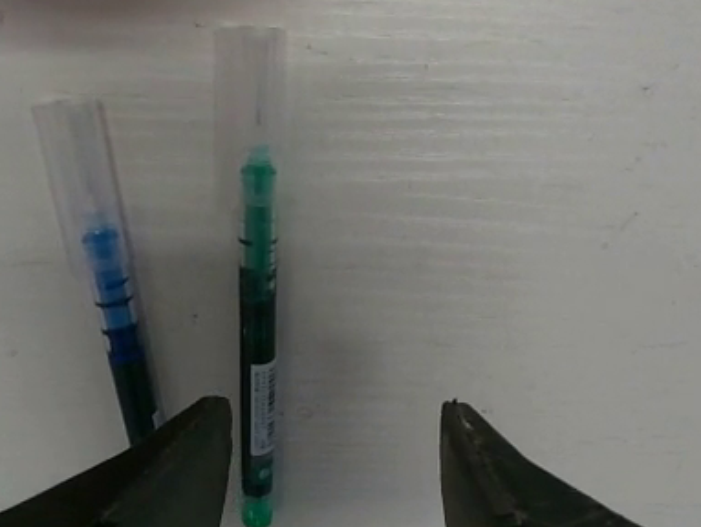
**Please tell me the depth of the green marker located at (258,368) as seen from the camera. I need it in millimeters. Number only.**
192

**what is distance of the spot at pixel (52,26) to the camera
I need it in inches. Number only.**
6.5

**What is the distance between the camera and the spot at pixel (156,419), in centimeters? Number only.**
20.0

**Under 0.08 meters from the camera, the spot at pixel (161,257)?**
no

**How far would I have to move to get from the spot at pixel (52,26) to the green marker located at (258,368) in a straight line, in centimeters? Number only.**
9.5

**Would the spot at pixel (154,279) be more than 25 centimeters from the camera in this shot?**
no

